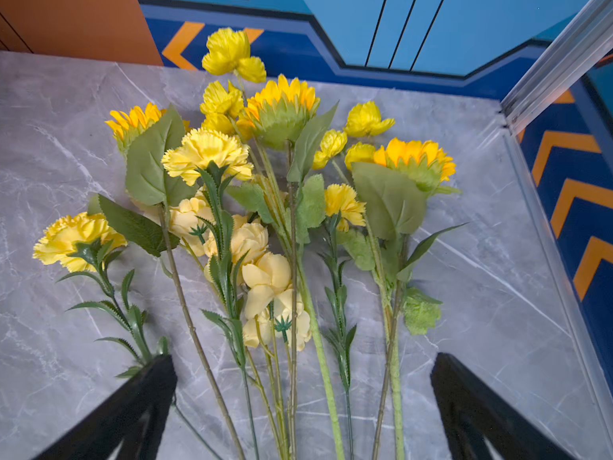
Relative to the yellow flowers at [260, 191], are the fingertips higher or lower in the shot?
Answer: lower
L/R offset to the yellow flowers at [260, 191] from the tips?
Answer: 4.8 cm to the left
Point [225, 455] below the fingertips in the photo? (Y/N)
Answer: Y
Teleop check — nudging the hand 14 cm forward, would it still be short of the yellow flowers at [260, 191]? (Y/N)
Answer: Y
